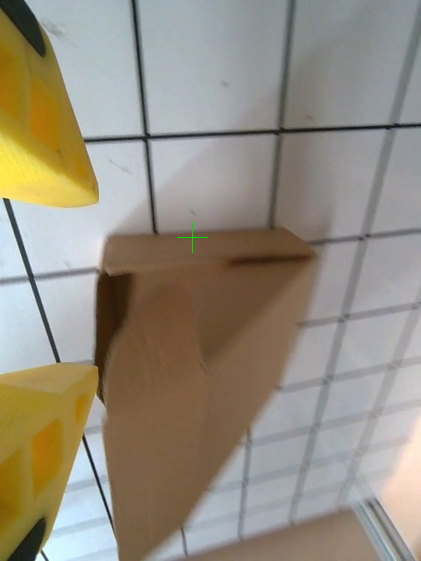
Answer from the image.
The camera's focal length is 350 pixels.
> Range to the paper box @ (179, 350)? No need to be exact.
About 6 in
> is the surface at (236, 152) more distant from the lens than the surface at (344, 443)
No
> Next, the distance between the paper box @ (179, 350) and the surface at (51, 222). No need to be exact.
About 6 in
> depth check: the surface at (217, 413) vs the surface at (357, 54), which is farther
The surface at (357, 54)
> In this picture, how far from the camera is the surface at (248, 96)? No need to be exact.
About 10 in
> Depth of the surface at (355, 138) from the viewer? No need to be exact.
About 11 in
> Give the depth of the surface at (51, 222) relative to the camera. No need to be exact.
About 10 in
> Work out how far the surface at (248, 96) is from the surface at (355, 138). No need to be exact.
About 4 in
